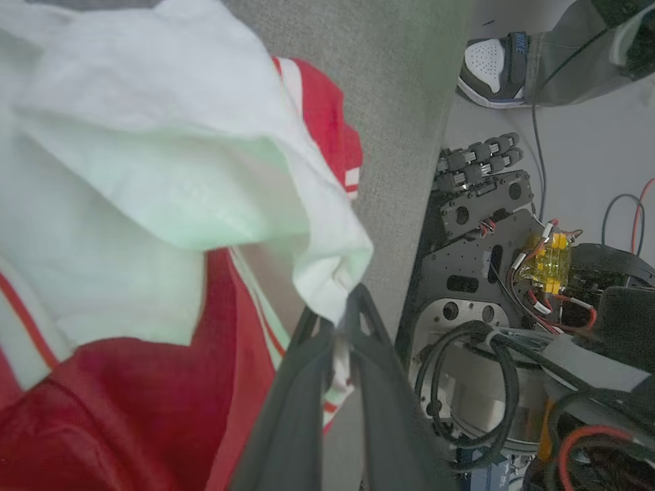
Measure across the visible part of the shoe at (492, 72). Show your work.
Real size ~ 12.4 cm
Edges: (490, 108), (494, 38)
Apparent size = sqrt((494 - 490)**2 + (108 - 38)**2) = 70 px
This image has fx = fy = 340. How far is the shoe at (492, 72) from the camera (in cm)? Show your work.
Depth = focal length * real size / apparent size = 340 * 12.4 / 70 = 60.2 cm
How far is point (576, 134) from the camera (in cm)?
77.0
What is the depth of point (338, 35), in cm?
18.4
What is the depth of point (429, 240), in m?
0.445
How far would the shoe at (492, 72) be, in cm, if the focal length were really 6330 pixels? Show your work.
Depth = focal length * real size / apparent size = 6330 * 12.4 / 70 = 1121.3 cm
